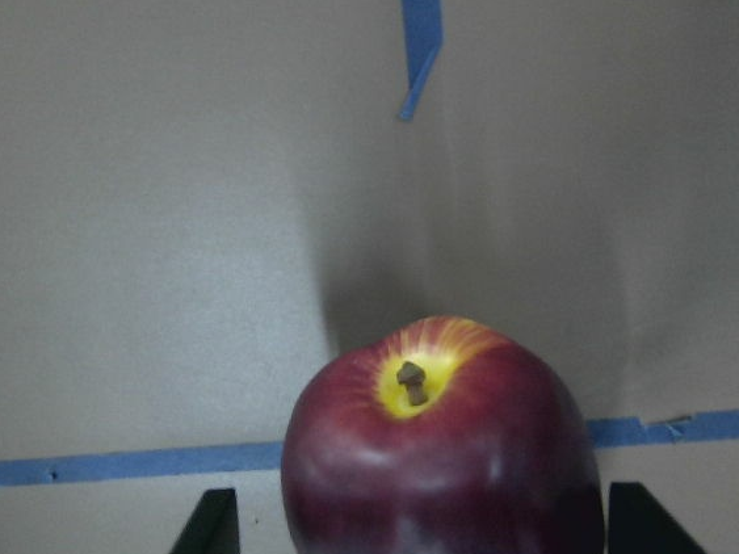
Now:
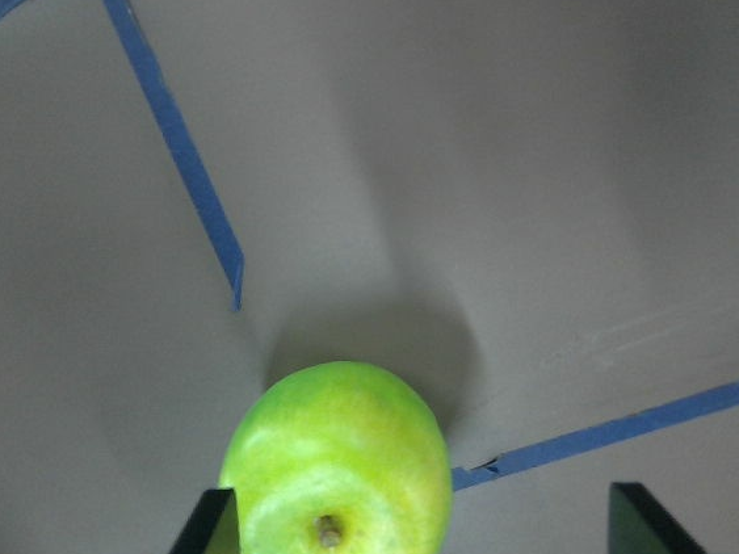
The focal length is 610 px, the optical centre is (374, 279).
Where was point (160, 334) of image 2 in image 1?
[282, 128]
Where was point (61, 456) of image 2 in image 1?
[83, 272]
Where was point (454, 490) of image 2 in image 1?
[616, 444]
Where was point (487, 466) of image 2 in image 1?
[673, 424]
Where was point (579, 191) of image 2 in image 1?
out of view
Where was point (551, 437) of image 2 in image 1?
out of view
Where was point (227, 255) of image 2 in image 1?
[420, 33]
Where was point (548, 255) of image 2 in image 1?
out of view
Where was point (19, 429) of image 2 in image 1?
[31, 219]
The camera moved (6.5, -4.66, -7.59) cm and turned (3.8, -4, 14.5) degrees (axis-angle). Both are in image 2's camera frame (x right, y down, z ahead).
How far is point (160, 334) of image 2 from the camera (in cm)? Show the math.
Same point in image 1: (282, 128)
Lens distortion: small
Without the rotation = (282, 128) rotated by (-3.8, 4, -14.5) degrees = (297, 193)
Parallax in y = 193 − 334 = -141 px
Pixels from centre = 193 − 279 = -86 px
Depth = (focal length × move down − pixels from centre × move ahead) / parallax = (610 × (-4.66) − (-86) × (-7.59)) / (-141) = (-2842.6 − 652.74) / (-141) = -3495.34 / (-141) = 24.8 cm
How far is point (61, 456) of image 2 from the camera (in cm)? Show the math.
Same point in image 1: (83, 272)
Lens distortion: small
Without the rotation = (83, 272) rotated by (-3.8, 4, -14.5) degrees = (144, 378)
Parallax in x = 144 − 61 = 83 px
Pixels from centre = 144 − 374 = -230 px
Depth = (focal length × move right − pixels from centre × move ahead) / parallax = (610 × 6.5 − (-230) × (-7.59)) / 83 = (3965 − 1745.7) / 83 = 2219.3 / 83 = 26.7 cm
